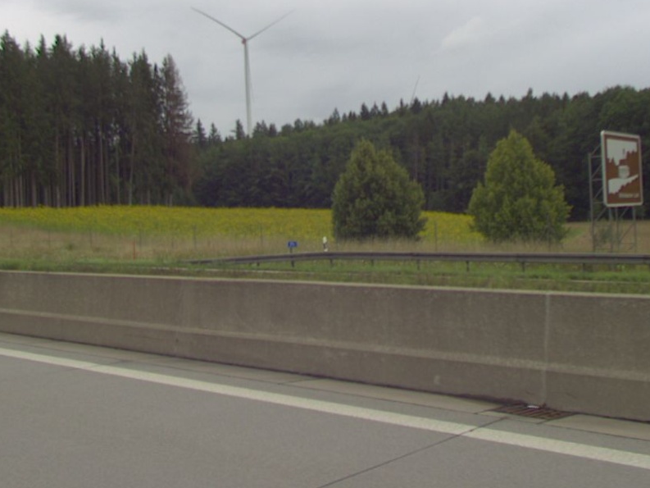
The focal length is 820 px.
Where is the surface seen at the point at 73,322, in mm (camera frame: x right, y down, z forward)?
(-3676, 1112, 11791)

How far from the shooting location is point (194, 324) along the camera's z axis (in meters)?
10.2

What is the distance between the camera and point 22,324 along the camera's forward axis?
12.7 meters

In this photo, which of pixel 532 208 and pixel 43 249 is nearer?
pixel 532 208

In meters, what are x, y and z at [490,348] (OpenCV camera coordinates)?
(1.50, 0.93, 7.54)

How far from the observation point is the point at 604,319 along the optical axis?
6.98m

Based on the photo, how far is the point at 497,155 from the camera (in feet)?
133

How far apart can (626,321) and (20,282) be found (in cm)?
953

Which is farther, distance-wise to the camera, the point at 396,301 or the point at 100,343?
the point at 100,343

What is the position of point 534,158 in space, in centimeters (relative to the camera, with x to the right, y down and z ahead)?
(996, -395, 3960)

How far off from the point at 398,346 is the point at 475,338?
86cm

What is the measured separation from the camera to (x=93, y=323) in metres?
11.5

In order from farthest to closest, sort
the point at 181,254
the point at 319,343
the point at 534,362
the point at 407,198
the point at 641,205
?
the point at 407,198 > the point at 181,254 > the point at 641,205 > the point at 319,343 > the point at 534,362

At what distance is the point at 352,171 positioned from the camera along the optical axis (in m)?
45.5

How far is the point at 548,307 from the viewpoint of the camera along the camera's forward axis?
286 inches

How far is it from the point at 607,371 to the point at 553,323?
0.58 m

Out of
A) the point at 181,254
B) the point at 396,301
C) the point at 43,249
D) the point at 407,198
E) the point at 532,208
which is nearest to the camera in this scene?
the point at 396,301

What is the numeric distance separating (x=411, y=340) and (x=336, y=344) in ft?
3.04

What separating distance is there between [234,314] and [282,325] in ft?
2.52

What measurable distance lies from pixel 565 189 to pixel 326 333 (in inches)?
1356

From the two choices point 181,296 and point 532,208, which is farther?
point 532,208

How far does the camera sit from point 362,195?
4526 centimetres

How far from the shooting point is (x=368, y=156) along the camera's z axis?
46.4 metres
